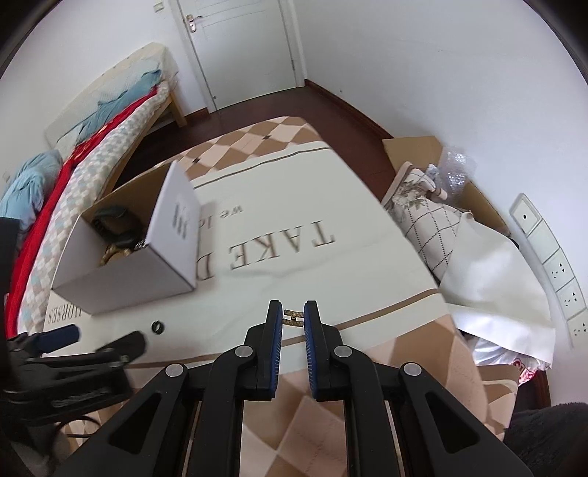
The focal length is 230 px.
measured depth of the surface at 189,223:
216 mm.
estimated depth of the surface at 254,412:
130 mm.
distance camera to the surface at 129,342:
118 mm.
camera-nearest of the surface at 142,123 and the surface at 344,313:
The surface at 344,313.
